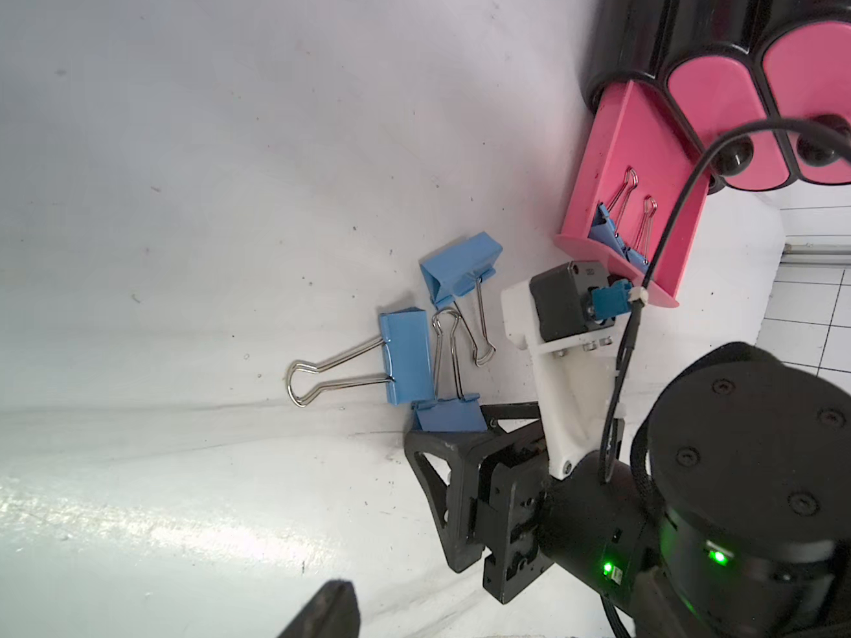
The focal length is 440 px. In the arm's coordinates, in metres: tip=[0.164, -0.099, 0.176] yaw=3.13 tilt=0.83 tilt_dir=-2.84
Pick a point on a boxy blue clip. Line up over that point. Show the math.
Boxy blue clip: pixel (403, 336)
Spot straight below the gripper: (230, 404)
Error right in the image ≈ 0.089 m
Error up in the image ≈ 0.018 m
Image right, in the arm's axes = (cos(yaw), sin(yaw)) = (cos(3.13), sin(3.13)) = (-1.000, 0.012)
Image up, in the arm's axes = (-sin(yaw), cos(yaw)) = (-0.012, -1.000)
Move = error right · image right + error up · image up = 0.089 · (-1.000, 0.012) + 0.018 · (-0.012, -1.000) = (-0.089, -0.017) m
New position = tip + move = (0.164, -0.099) + (-0.089, -0.017) = (0.075, -0.116) m
Distance to move = √((-0.089)² + (-0.017)²) = 0.091 m
Lined up already (within 0.02 m)? 0.091 ≥ 0.02, so no
